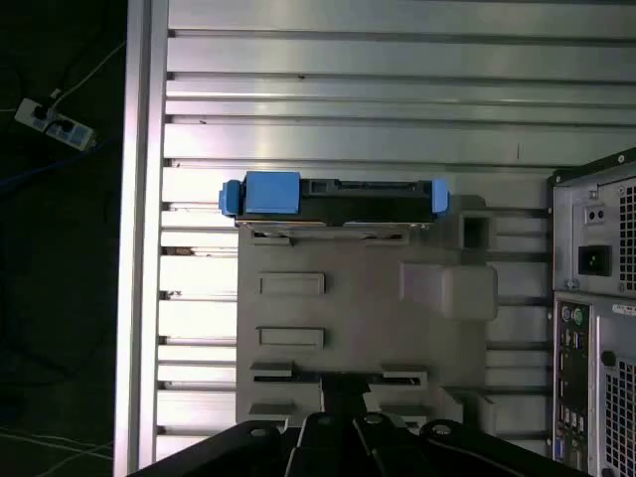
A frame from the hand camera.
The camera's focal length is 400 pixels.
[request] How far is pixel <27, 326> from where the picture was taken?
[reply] The depth is 1159 millimeters.
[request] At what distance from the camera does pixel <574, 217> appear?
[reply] I'd estimate 335 millimeters.
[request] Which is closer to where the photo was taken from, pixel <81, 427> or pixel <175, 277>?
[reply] That would be pixel <175, 277>.
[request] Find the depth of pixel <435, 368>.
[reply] Approximately 340 millimeters.
